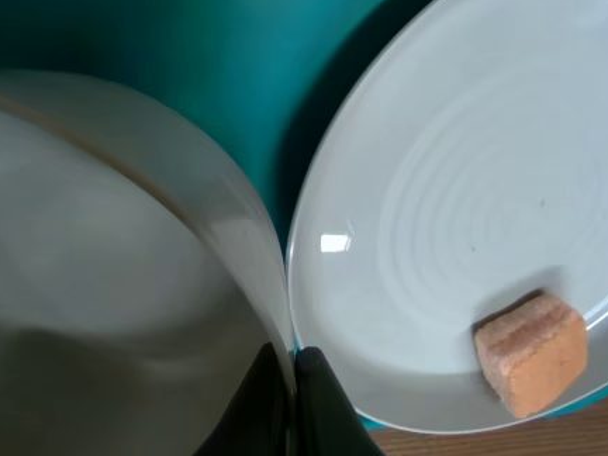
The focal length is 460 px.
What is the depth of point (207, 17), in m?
0.118
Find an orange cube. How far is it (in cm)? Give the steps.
Location: (529, 351)
Edge pixels: (486, 378), (584, 325)
Size in pixels = √((584 - 486)² + (378 - 325)²) = 111 px
Real size ≈ 4.2 cm
Depth = focal length · real size / size in pixels = 460 · 4.2 / 111 = 17.4 cm
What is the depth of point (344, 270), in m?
0.161
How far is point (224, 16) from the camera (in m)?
0.119
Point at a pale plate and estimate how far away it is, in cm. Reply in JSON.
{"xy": [515, 189], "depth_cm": 16.3}
